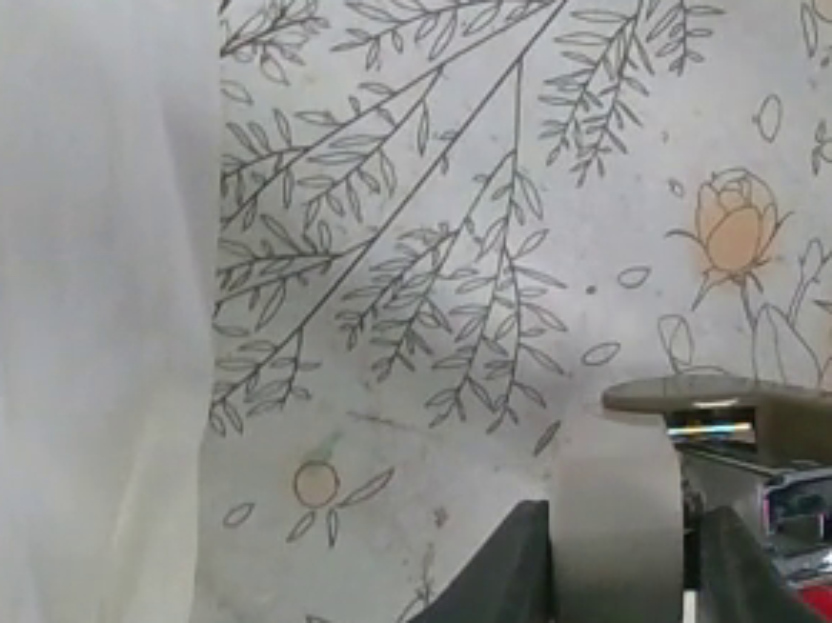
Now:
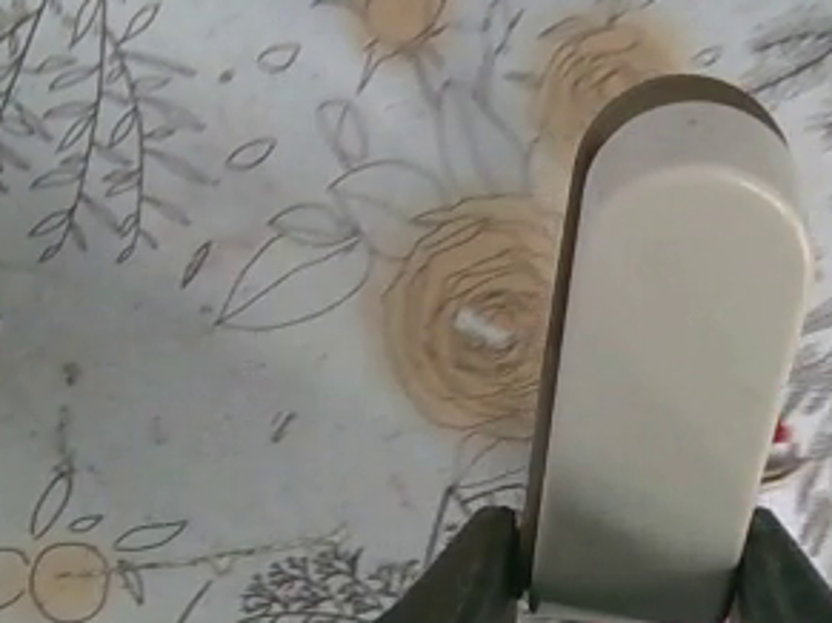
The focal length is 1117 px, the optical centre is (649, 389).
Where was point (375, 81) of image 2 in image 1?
[707, 301]
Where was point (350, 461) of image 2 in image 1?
hidden
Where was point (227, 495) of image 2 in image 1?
out of view
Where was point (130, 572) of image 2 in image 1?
out of view
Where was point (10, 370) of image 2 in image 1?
[395, 509]
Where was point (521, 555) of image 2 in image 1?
on the gripper
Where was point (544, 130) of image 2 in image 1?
out of view
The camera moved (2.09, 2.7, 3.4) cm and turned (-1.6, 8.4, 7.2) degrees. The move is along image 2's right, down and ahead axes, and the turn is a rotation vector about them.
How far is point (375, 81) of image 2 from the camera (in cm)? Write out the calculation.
Same point in image 1: (707, 301)
Lens distortion: small
With the camera's turn undone = (707, 301) rotated by (1.6, -8.4, -7.2) degrees = (530, 273)
Shift in y = 273 − 81 = 192 px
Pixels from centre = 273 − 389 = -116 px
Depth = (focal length × move down − pixels from centre × move ahead) / shift = (1117 × 2.7 − (-116) × 3.4) / 192 = (3015.9 − (-394.4)) / 192 = 3410.3 / 192 = 17.8 cm
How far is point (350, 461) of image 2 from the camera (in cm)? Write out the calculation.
Same point in image 1: hidden, so can't triangulate
Depth ≈ 18.1 cm
